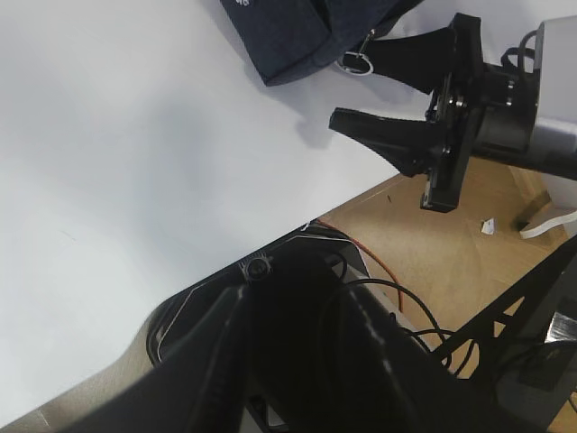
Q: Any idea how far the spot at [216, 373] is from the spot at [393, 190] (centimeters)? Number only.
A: 125.9
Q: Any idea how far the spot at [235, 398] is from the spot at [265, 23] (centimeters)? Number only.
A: 29.7
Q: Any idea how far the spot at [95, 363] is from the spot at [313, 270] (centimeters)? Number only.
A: 68.2
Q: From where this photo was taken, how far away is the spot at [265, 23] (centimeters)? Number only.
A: 33.3
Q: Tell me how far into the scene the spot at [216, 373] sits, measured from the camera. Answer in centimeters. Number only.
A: 7.7
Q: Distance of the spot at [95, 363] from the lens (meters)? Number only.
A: 0.356
